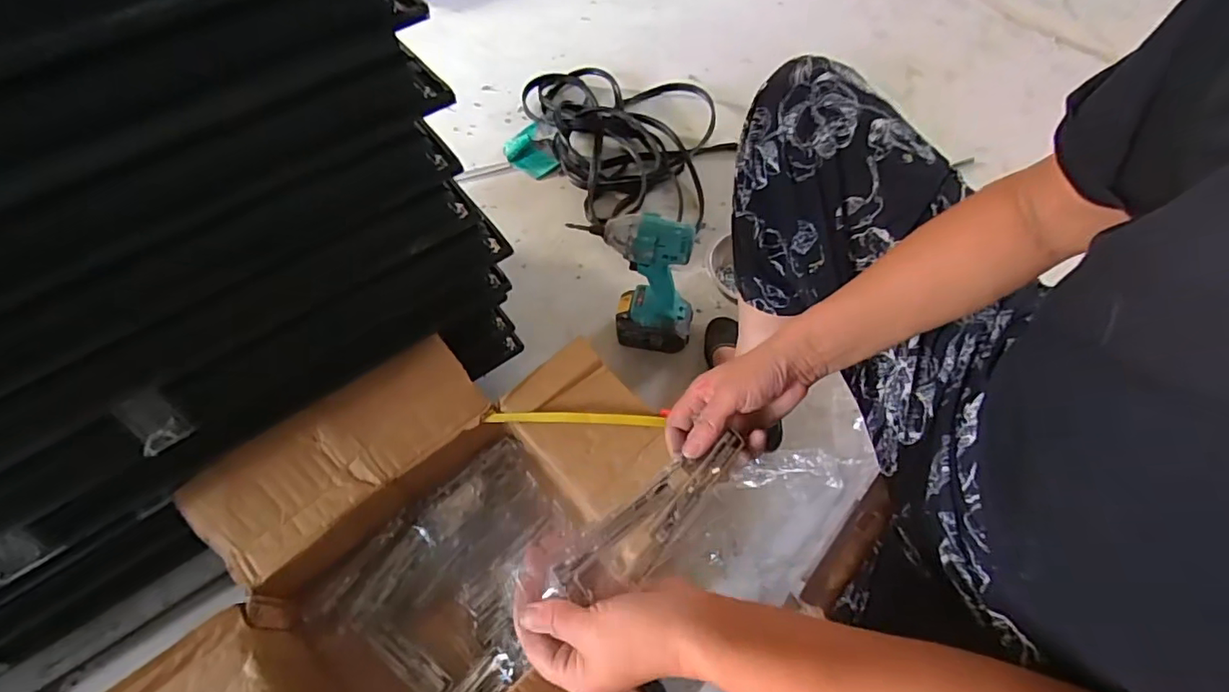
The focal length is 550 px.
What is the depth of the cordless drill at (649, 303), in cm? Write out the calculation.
Edges: (646, 213), (646, 350)
Actual size: about 21.5 cm
Apparent size = 350 - 213 = 137 px
Depth = focal length * actual size / apparent size = 550 * 21.5 / 137 = 86.3 cm
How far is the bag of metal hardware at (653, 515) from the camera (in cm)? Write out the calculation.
Edges: (521, 586), (746, 450)
Actual size: about 19.8 cm
Apparent size = sqrt((746 - 521)^2 + (586 - 450)^2) = 263 px
Depth = focal length * actual size / apparent size = 550 * 19.8 / 263 = 41.4 cm
